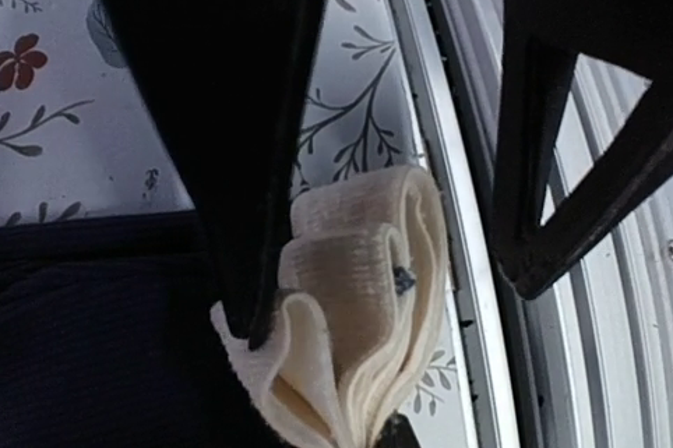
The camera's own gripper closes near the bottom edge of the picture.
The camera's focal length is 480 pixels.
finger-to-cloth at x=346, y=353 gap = 2.4 cm
